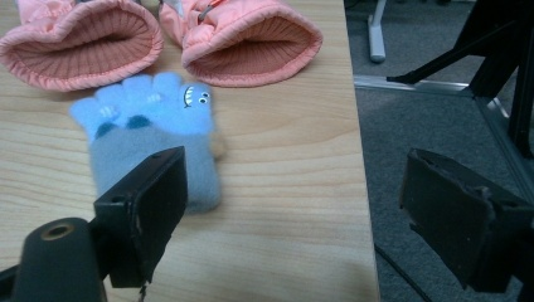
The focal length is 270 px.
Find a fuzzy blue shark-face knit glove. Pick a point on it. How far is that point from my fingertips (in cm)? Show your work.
Where the fingertips would meet: at (288, 171), depth ~ 11.2 cm
Fuzzy blue shark-face knit glove: at (145, 116), depth ~ 16.1 cm
Forward = object depth - fingertip depth = 16.1 - 11.2 = 4.9 cm
Right of the fingertips ~ -8.0 cm
Down from the fingertips ~ -2.9 cm
Distance = sqrt(forward**2 + right**2 + down**2) = sqrt(4.9**2 + (-8.0)**2 + (-2.9)**2) = 9.8 cm
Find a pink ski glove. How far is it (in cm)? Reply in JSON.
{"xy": [243, 55], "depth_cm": 19.6}
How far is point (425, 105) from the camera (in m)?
1.14
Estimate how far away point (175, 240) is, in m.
0.12
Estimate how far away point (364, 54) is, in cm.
140.7
